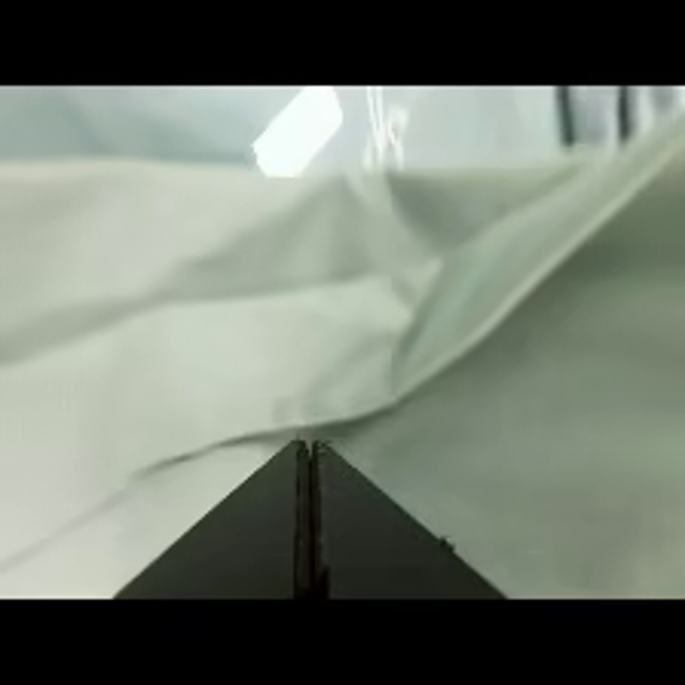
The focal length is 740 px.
Is it the case that the surface at column 99, row 573 is closer to the camera than the surface at column 454, row 133?
Answer: yes
Is it more than 10 centimetres from the camera to the surface at column 47, row 576?
Answer: yes
Looking at this photo, is the surface at column 499, row 120 farther from the camera than the surface at column 200, row 142?
Answer: yes
What's the depth to the surface at column 53, row 548? Round it. Say it as you would aloud.
Answer: twenty-two centimetres
Based on this photo, what's the distance between the surface at column 499, row 120 and the surface at column 53, row 548? Round it. Say it as you would aloud.
Answer: twenty-five centimetres
